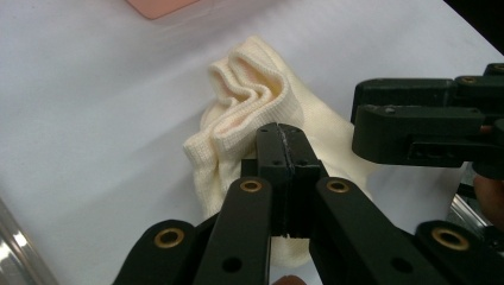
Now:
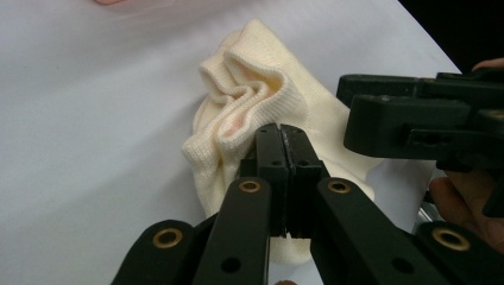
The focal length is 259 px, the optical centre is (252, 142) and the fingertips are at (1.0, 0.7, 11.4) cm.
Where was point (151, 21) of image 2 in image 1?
[188, 31]
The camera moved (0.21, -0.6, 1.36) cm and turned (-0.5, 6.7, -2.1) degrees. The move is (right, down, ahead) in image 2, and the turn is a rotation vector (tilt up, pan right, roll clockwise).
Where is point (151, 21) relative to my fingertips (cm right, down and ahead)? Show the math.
Match in image 1: (188, 31)
Lens distortion: small
Corrected for the turn = (188, 31) rotated by (0.5, -6.7, 2.1) degrees = (159, 21)
Shift in x = 159 − 151 = 8 px, too small to triangulate
Depth by eye ≈ 13.0 cm
Right of the camera = (x − centre x) × depth / focal length = (151 − 252) × 13.0 / 259 = -5.1 cm
Down from the camera = (y − centre y) × depth / focal length = (21 − 142) × 13.0 / 259 = -6.1 cm
Offset = (right, down, depth) − fingertips = (-5.1, -6.1, 13.0) − (1.0, 0.7, 11.4) = (-6.1, -6.8, 1.6) cm
Would the fingertips close on that exact spot? no
